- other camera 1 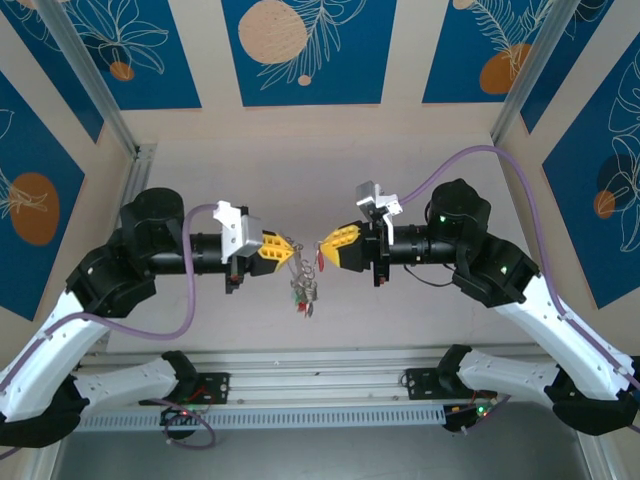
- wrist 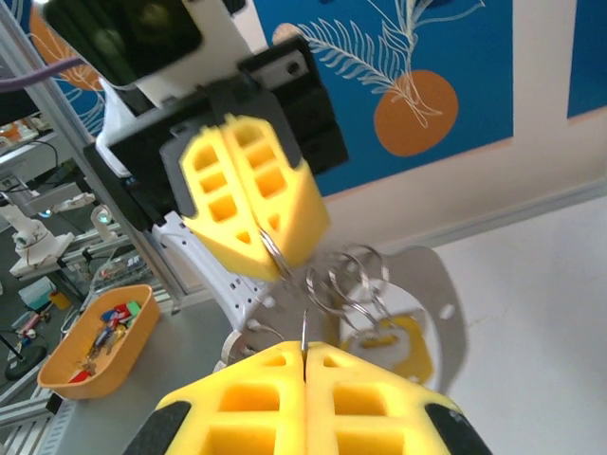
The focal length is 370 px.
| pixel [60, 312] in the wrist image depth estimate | 254.1cm |
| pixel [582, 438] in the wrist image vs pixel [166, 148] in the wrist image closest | pixel [166, 148] in the wrist image |
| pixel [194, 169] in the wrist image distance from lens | 14.4cm |
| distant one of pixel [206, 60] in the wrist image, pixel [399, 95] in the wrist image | pixel [399, 95] in the wrist image |
